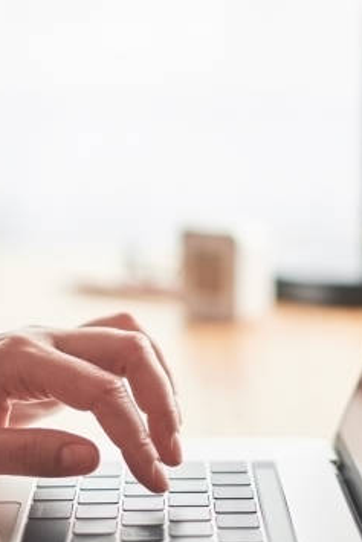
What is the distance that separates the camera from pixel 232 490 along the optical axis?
0.65 metres

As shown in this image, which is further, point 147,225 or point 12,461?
point 147,225

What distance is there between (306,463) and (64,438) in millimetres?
180

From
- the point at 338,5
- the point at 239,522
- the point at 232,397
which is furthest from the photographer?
the point at 338,5

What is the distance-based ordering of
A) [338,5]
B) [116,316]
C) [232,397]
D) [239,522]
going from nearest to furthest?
1. [239,522]
2. [116,316]
3. [232,397]
4. [338,5]

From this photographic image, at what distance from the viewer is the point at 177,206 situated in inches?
80.3

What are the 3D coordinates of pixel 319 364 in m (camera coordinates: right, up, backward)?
(0.13, -0.09, -1.04)

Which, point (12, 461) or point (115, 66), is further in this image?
point (115, 66)

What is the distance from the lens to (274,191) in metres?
1.98

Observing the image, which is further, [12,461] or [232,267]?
[232,267]

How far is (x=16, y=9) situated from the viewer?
78.5 inches

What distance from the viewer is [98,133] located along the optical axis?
2.02 metres

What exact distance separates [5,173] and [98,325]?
133cm

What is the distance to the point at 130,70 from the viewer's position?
2.00 meters

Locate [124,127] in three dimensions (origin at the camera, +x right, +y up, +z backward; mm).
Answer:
(-102, 260, -2018)

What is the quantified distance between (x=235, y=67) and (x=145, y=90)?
0.55 feet

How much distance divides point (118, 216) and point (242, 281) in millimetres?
866

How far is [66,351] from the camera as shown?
68 cm

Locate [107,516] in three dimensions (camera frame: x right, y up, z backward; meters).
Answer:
(-0.04, -0.13, -0.61)

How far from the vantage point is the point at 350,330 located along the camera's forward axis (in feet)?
3.80

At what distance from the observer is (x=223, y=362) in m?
1.05

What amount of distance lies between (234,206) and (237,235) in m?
0.82

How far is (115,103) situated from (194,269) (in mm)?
865
